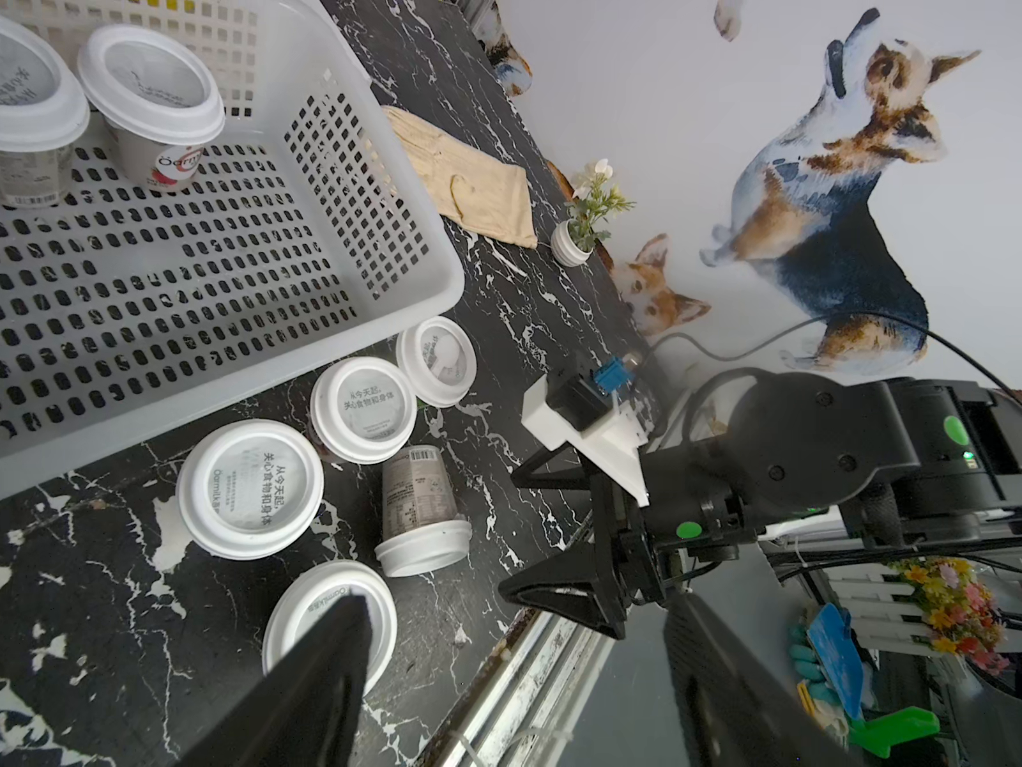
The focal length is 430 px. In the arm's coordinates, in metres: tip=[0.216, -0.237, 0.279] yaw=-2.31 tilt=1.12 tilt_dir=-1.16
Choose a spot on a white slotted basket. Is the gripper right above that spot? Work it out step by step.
White slotted basket: pixel (115, 310)
Where the gripper would land: (286, 621)
Gap right in the picture: about -0.128 m
Gap up in the picture: about 0.167 m
Picture right, in the arm's axes = (cos(yaw), sin(yaw)) = (cos(-2.31), sin(-2.31)) = (-0.674, -0.739)
Picture up, in the arm's axes = (-sin(yaw), cos(yaw)) = (0.739, -0.674)
Move = gap right * picture right + gap up * picture up = -0.128 * (-0.674, -0.739) + 0.167 * (0.739, -0.674) = (0.210, -0.018) m
Goal = tip + move = (0.216, -0.237) + (0.210, -0.018) = (0.426, -0.255) m
Length of the move = sqrt(0.210^2 + (-0.018)^2) = 0.211 m
Lined up (within 0.02 m)? 0.211 >= 0.02, so no
